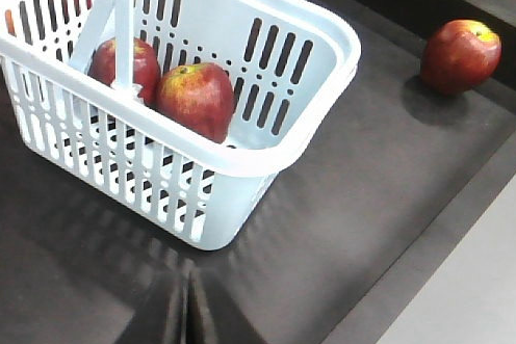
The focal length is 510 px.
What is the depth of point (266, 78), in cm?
47.2
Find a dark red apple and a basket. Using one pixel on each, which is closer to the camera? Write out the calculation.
Dark red apple: at (462, 52), depth ≈ 56.8 cm
Basket: at (48, 8), depth ≈ 44.3 cm
Depths: 44.3 < 56.8
Closer: basket
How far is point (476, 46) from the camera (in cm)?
56.3
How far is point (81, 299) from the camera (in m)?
0.397
